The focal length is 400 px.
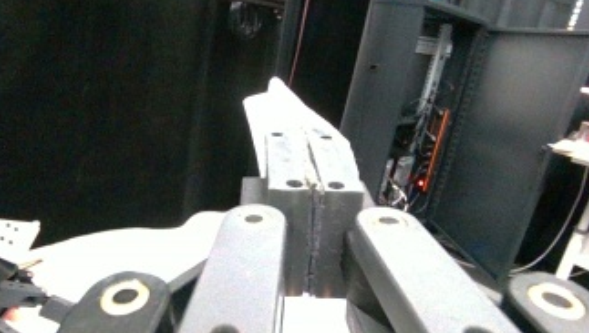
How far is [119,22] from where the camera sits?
1.119 m

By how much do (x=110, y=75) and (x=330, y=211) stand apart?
1.249 meters

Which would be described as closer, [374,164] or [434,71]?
[374,164]

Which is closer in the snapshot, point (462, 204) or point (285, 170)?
point (285, 170)

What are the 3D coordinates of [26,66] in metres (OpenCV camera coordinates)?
(-0.714, -0.267, 0.988)

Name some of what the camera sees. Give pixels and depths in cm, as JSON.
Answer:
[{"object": "black cabinet", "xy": [444, 110], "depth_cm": 200.1}]

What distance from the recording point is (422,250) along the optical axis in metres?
0.067

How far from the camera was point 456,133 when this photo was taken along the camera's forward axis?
1.998m

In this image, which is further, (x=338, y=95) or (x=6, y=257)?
(x=338, y=95)

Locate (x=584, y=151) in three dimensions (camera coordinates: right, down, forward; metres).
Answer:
(0.904, -0.048, 1.300)

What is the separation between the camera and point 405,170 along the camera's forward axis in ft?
6.580

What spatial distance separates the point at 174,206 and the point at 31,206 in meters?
0.504

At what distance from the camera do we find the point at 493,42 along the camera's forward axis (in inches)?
71.61

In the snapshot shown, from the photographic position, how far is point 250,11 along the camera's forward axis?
142.2cm

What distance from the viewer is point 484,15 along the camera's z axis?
6.424ft

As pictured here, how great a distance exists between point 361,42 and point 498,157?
0.802 meters

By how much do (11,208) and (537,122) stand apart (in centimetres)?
179.6

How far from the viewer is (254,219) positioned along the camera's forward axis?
0.074 meters
